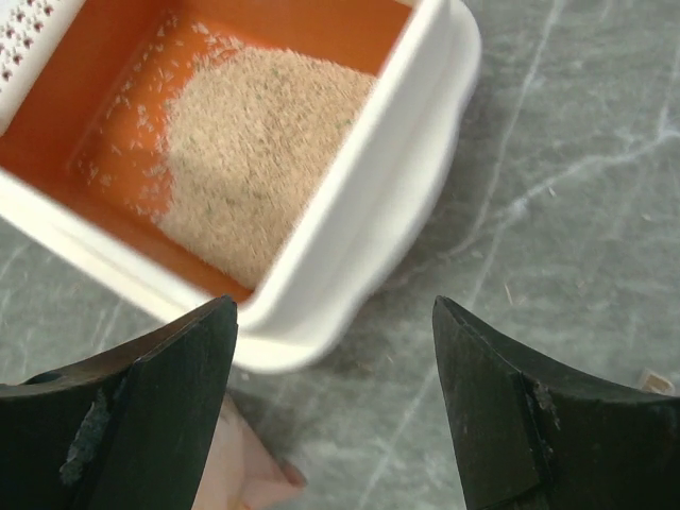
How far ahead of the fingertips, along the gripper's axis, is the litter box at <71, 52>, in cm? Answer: 28.8 cm
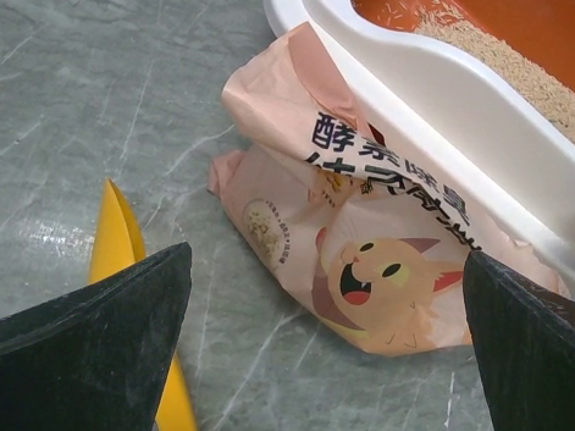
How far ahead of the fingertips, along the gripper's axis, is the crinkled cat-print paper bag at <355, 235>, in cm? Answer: 8.6 cm
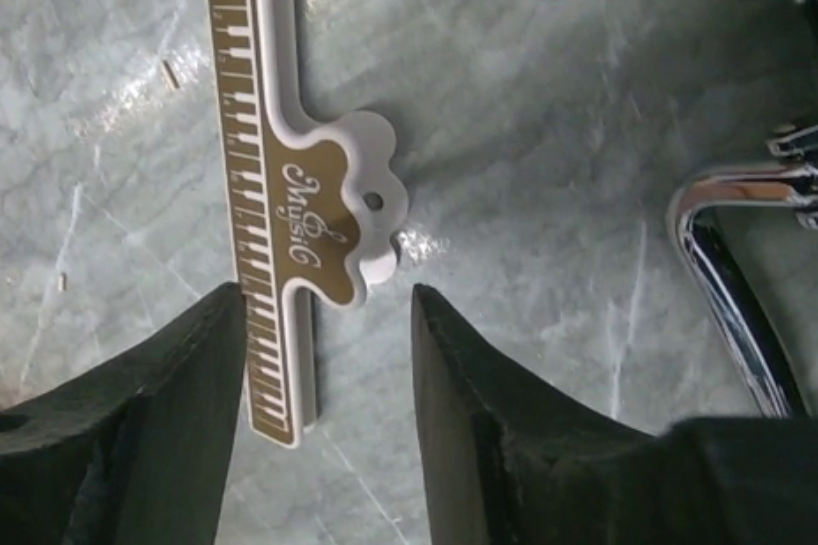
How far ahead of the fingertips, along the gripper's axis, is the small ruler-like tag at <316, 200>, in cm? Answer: 2.4 cm
